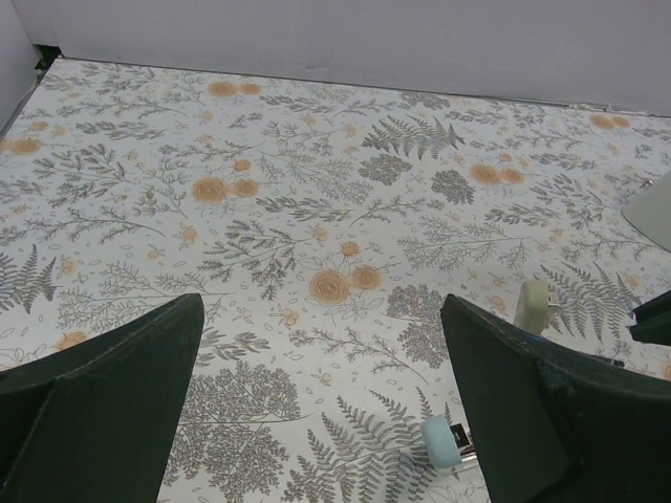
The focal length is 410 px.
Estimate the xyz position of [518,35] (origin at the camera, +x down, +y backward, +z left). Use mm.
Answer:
(-336, -620, -292)

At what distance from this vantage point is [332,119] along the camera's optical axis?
0.579 meters

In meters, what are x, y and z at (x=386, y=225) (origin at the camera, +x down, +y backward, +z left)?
(-0.034, -0.473, -0.068)

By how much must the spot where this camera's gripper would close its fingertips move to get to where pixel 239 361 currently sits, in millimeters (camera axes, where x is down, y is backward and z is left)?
(74, -209, 75)

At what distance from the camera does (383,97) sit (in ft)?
2.062

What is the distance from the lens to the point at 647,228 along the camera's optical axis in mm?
516

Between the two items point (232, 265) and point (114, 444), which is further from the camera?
point (232, 265)

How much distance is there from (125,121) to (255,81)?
19.5 centimetres

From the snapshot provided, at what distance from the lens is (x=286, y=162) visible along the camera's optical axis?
514mm

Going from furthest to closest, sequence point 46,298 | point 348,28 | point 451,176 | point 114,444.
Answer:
point 348,28, point 451,176, point 46,298, point 114,444

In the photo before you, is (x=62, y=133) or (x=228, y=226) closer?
(x=228, y=226)

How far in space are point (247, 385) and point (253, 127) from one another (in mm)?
345

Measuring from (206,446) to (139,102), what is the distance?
0.451 metres

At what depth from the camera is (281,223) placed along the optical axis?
45.5 centimetres

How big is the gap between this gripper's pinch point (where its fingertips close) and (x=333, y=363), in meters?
0.233

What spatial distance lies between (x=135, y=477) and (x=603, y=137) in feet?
2.521

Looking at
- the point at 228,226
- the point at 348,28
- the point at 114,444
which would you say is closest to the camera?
the point at 114,444

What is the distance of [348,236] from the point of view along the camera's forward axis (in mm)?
457

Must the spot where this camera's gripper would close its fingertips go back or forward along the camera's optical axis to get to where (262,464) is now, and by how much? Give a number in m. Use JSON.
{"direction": "forward", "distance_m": 0.164}

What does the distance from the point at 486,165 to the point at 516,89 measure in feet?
0.747

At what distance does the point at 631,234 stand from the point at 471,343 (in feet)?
1.744

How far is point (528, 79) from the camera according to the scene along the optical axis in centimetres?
67.9

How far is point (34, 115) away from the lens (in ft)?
1.658

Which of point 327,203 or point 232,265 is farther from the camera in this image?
point 327,203

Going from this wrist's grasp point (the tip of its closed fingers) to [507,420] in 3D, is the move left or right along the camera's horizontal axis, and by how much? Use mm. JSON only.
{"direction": "right", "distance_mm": 45}

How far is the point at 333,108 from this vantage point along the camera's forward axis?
1.951ft

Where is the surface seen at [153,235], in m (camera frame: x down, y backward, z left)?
(-0.021, -0.424, 0.180)
